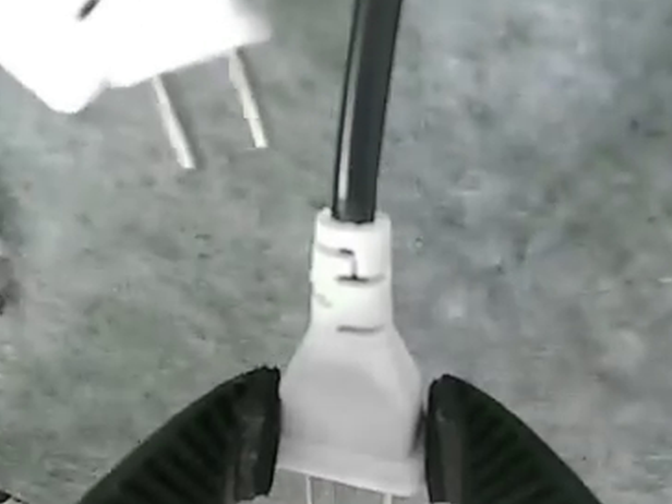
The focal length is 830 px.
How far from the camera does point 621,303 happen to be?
0.567 feet

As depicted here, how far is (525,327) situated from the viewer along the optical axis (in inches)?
7.08

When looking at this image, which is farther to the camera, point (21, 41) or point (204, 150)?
point (204, 150)

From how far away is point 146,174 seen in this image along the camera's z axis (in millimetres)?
180

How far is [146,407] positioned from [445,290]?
0.08 m

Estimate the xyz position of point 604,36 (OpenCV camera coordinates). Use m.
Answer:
(0.049, -0.039, 0.149)

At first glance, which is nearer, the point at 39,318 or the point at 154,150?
the point at 154,150

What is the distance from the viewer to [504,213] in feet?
0.55

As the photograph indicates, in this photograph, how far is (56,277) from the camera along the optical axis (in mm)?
197

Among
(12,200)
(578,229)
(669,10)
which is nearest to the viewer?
(669,10)

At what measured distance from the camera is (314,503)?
0.706 ft

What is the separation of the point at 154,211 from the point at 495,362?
82mm

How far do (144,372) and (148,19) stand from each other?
98mm

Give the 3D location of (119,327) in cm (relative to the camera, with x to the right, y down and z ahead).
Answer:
(-5.1, 1.8, 20.0)

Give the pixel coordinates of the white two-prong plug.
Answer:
[351, 394]

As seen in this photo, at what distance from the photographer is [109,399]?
210 mm

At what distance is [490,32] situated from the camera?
153mm
